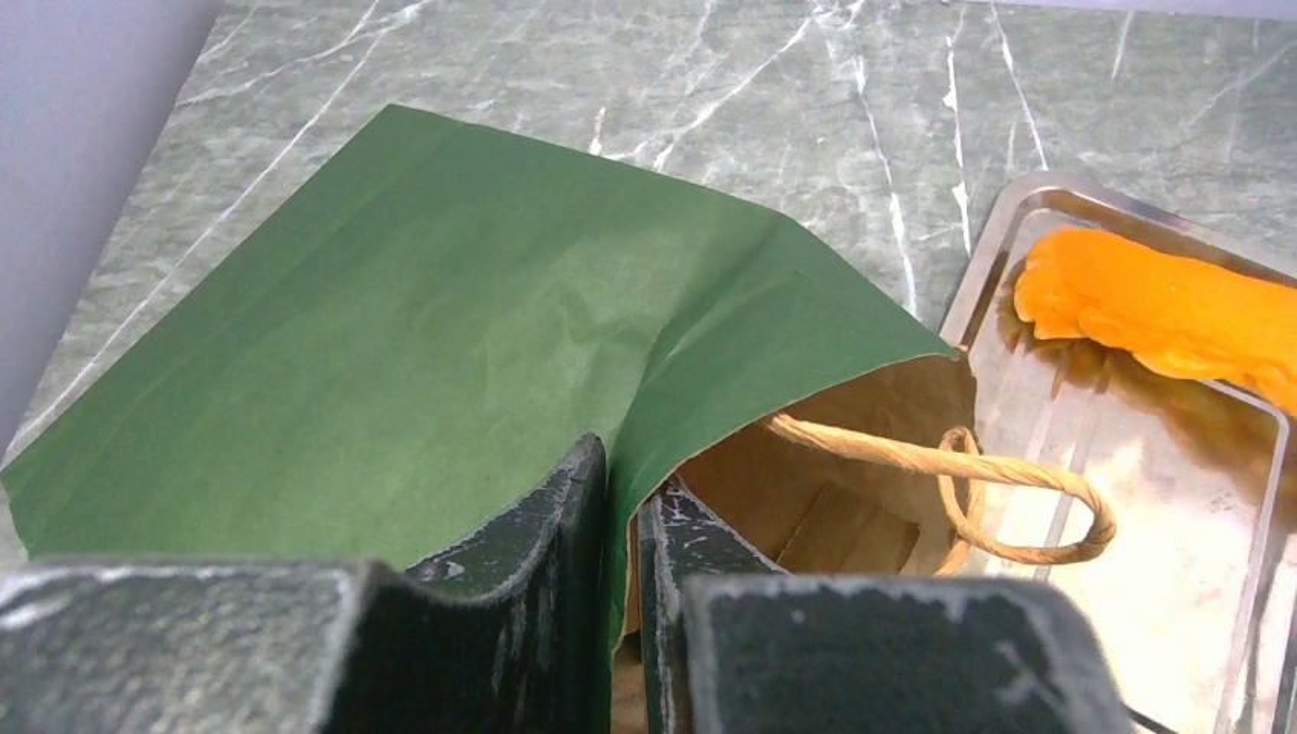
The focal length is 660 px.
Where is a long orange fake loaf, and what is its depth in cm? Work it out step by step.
Pixel: (1195, 317)
Opposite edges: (1150, 368), (1184, 257)
Apparent span = √((1184 − 1150)² + (368 − 257)²) = 116 px
Physical span ≈ 6.0 cm
Depth = focal length × physical span / apparent span = 660 × 6.0 / 116 = 34.1 cm
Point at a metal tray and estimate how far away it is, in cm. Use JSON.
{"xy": [1176, 444], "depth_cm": 32.9}
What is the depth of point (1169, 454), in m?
0.326
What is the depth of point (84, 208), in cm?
39.6
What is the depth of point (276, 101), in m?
0.424
